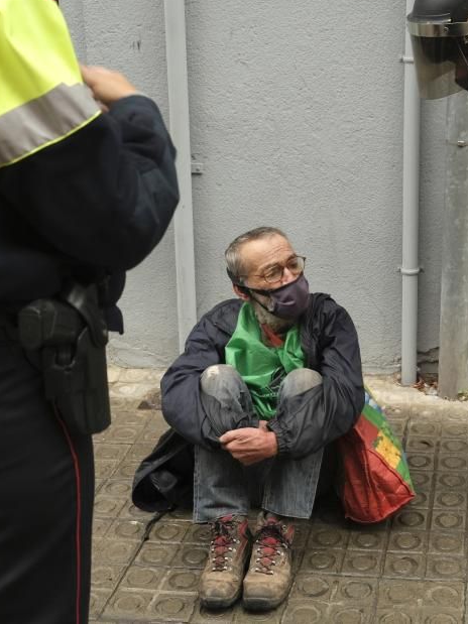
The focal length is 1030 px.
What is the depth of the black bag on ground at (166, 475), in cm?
339.8
